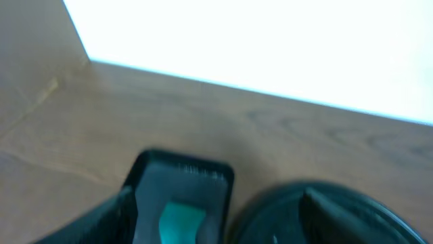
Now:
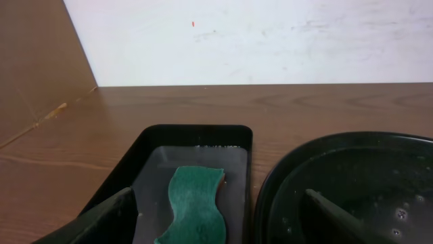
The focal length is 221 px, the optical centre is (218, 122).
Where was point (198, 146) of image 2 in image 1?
[187, 168]
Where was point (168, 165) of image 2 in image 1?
[160, 189]
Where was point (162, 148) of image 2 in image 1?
[155, 166]
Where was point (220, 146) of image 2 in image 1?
[206, 171]
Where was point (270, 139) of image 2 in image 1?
[251, 170]
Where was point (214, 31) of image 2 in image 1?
[217, 37]
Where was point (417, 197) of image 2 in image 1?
out of view
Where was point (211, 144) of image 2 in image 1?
[199, 169]
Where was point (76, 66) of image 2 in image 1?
[65, 41]
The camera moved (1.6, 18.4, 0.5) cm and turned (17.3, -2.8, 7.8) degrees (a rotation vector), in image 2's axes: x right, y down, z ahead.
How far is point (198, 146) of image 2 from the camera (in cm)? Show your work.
In image 1: (187, 168)
Lens distortion: small
Corrected for the turn = (187, 168) rotated by (-17.3, 2.8, -7.8) degrees = (207, 248)
Shift in y = 248 - 146 = 102 px
Pixels from centre = 248 - 122 = 126 px
Depth = (focal length × move down - pixels from centre × move ahead) / shift = (221 × 18.4 - 126 × 0.5) / 102 = (4066.4 - 63) / 102 = 4003.4 / 102 = 39.2 cm
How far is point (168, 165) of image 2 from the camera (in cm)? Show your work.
In image 1: (160, 189)
Lens distortion: small
Corrected for the turn = (160, 189) rotated by (-17.3, 2.8, -7.8) degrees = (179, 279)
Shift in y = 279 - 165 = 114 px
Pixels from centre = 279 - 122 = 157 px
Depth = (focal length × move down - pixels from centre × move ahead) / shift = (221 × 18.4 - 157 × 0.5) / 114 = (4066.4 - 78.5) / 114 = 3987.9 / 114 = 35.0 cm
